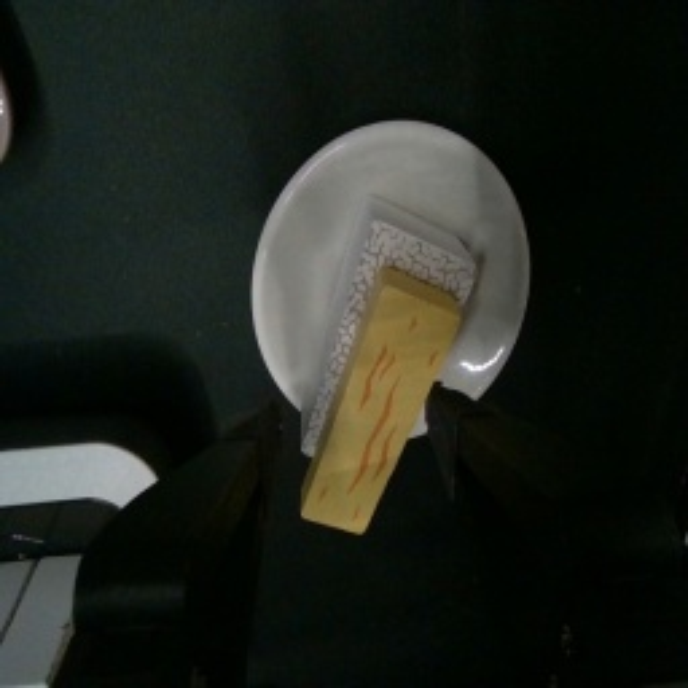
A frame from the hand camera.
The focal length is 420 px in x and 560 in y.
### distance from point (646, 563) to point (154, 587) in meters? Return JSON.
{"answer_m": 0.083}

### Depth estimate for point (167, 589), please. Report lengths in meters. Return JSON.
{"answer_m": 0.069}

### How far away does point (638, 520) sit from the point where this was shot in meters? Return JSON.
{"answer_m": 0.072}

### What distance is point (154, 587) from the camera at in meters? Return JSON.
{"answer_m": 0.069}

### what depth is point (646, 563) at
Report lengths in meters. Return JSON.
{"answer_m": 0.072}

